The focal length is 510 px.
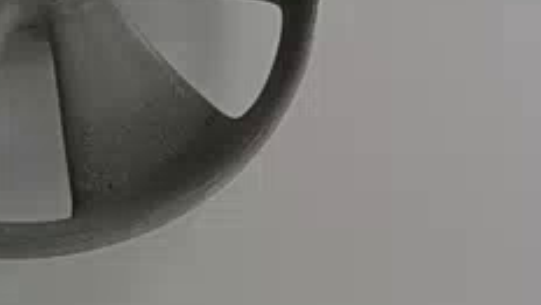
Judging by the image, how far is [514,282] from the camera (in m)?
0.37

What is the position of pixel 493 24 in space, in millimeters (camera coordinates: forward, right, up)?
(397, 167, 98)

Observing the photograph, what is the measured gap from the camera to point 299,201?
0.34 metres

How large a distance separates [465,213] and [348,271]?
96 millimetres

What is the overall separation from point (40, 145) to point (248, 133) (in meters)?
0.14

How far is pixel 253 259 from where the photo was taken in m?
0.33

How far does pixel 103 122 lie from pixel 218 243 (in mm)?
125

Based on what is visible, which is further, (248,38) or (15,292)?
(248,38)

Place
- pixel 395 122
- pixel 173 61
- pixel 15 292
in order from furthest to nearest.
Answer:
pixel 395 122
pixel 173 61
pixel 15 292

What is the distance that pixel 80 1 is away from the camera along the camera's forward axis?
21.1cm

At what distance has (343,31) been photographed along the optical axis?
0.36 metres

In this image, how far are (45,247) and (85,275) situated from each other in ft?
0.35

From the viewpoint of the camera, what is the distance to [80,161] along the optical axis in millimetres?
228

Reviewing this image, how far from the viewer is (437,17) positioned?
1.263 ft

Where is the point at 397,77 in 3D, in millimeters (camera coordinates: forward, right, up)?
(370, 89, 54)

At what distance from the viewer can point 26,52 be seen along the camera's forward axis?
0.30 m

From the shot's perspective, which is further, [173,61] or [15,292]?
[173,61]

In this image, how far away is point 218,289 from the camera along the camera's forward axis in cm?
31.7

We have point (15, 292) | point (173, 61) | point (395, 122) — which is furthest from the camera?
point (395, 122)

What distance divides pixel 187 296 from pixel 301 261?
77 millimetres

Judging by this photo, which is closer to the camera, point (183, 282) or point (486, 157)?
point (183, 282)

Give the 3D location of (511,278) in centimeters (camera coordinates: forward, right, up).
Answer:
(37.3, 16.8, -8.8)

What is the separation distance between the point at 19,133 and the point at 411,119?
264 millimetres
